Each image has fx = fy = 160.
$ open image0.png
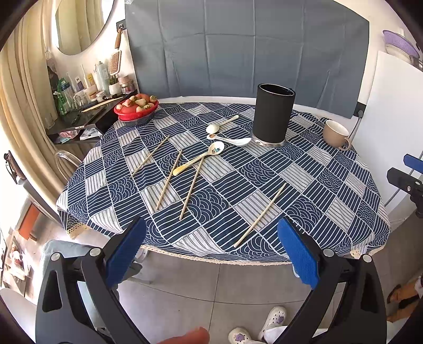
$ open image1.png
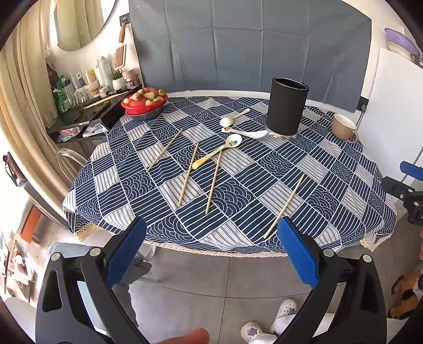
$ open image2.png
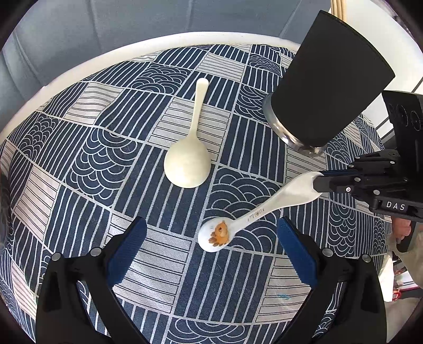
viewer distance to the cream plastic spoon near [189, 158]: 14 cm
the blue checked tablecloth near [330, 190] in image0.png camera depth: 33 cm
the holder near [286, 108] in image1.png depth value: 38 cm
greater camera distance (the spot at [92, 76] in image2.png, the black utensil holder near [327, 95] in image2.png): the spot at [92, 76] in image2.png
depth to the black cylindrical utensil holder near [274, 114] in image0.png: 38 cm
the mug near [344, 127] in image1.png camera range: 40 cm
